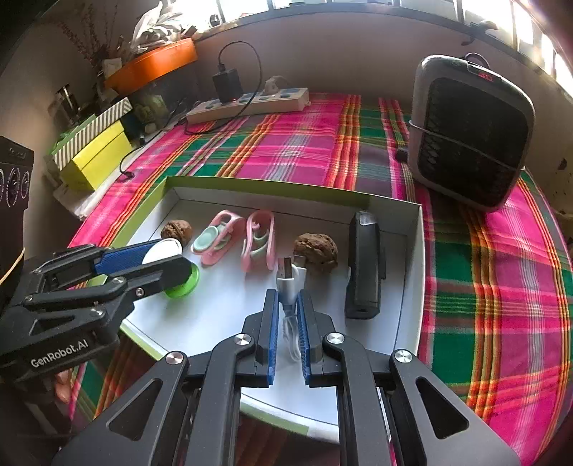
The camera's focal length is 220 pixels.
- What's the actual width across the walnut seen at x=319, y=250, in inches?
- approximately 1.1 in
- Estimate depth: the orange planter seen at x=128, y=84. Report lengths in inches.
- approximately 13.2 in
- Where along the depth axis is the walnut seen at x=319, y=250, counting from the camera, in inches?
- approximately 5.6 in
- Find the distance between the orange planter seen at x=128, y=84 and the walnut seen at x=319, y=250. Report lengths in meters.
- approximately 0.597 m
